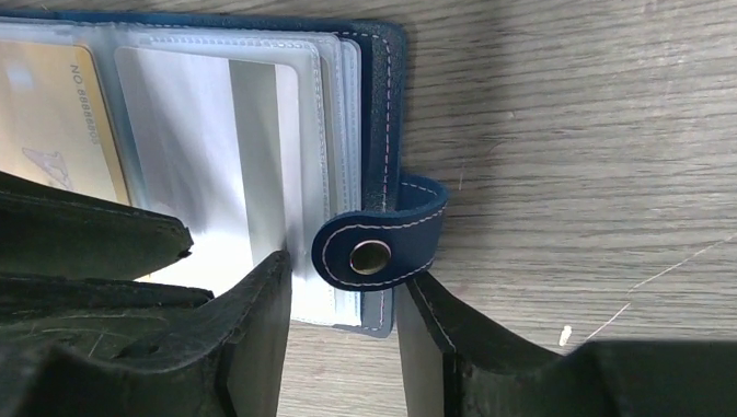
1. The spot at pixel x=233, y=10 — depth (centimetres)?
12.4 cm or so.
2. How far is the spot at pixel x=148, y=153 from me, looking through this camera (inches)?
5.7 in from the camera.
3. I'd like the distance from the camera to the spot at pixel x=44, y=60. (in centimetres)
About 13.8 cm.
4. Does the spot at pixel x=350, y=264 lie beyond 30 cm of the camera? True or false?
False
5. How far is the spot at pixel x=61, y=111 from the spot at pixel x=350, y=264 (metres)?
About 0.108 m apart.
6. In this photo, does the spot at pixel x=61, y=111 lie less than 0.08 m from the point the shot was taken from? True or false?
False
